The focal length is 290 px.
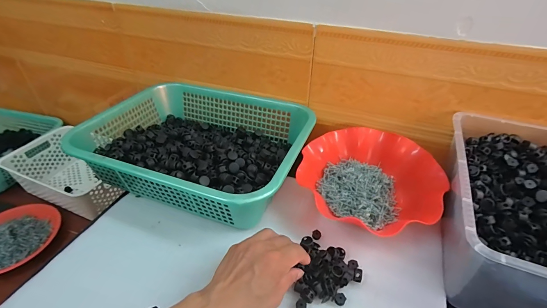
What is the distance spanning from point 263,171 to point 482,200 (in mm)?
311

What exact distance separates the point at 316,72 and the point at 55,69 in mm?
1081

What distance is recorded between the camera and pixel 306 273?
383mm

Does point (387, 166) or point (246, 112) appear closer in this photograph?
point (387, 166)

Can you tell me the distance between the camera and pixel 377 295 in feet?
1.22

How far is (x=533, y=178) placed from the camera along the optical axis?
40.1cm

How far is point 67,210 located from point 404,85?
0.86 m

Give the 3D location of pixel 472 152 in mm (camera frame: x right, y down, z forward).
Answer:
(307, -2, 442)

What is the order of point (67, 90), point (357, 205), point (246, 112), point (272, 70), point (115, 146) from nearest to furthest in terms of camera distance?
point (357, 205) < point (115, 146) < point (272, 70) < point (246, 112) < point (67, 90)

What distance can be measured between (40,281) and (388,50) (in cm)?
63.1

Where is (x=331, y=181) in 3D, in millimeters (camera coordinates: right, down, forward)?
(104, 50, 517)

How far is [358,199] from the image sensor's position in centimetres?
47.5

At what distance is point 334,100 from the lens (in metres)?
0.57

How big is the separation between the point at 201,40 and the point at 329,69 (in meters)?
0.29

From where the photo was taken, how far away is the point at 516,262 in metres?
0.27

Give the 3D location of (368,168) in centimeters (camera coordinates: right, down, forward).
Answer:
(17.4, 2.7, 52.3)

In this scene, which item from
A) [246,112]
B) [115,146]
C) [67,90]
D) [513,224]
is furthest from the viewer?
[67,90]

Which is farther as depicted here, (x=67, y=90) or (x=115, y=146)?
(x=67, y=90)

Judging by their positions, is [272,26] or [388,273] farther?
[272,26]

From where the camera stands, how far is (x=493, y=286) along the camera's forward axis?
0.32 metres

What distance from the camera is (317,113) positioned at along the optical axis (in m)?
0.60

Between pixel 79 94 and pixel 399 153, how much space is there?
4.203 ft

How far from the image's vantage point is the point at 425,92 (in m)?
0.50
